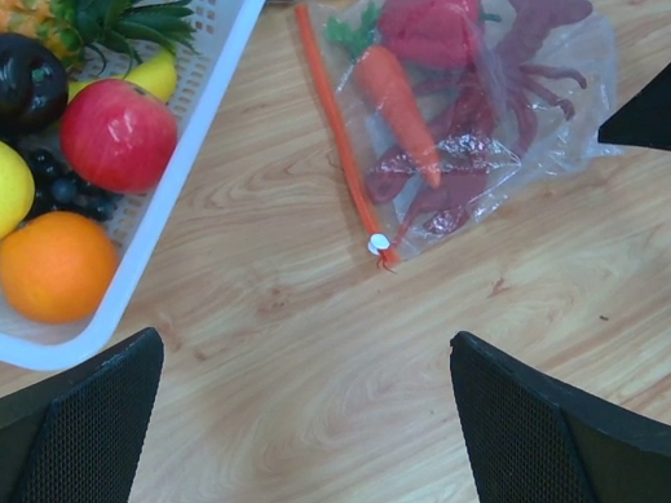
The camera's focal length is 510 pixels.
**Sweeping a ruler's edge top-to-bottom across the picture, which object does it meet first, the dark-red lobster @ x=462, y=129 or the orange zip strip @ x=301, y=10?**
the orange zip strip

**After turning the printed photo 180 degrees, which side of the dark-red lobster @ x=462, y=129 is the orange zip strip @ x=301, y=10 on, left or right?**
right

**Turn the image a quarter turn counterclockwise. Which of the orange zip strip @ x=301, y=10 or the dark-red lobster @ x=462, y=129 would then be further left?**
the orange zip strip

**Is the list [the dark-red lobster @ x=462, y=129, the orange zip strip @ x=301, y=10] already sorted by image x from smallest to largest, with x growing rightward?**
no

